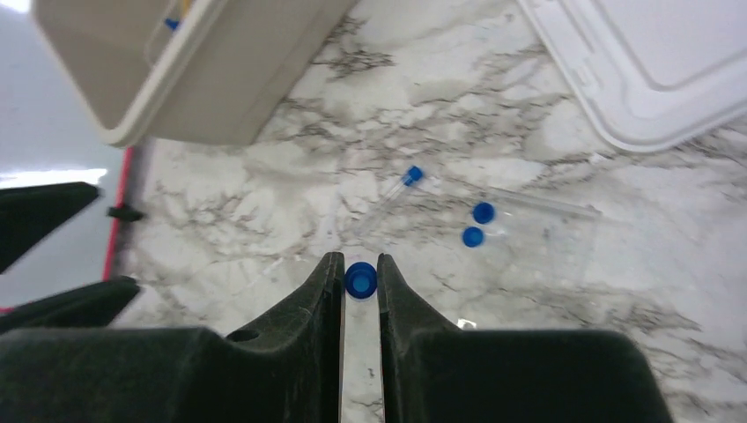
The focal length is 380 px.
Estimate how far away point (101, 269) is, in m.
0.492
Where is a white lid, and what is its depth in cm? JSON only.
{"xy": [649, 55], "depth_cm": 25.4}
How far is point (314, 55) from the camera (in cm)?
38.3
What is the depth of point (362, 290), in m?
0.148
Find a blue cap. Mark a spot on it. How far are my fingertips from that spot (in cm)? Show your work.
Where the fingertips would meet: pixel (362, 262), depth ≈ 14.9 cm
Blue cap: pixel (361, 272), depth ≈ 14.9 cm
Ahead = object depth − fingertip depth = 14.9 − 14.9 = 0.0 cm
Right of the fingertips ≈ 0.0 cm
Down from the fingertips ≈ 0.4 cm
Total distance = √(ahead² + right² + down²) = √(0.0² + 0.0² + 0.4²) = 0.4 cm
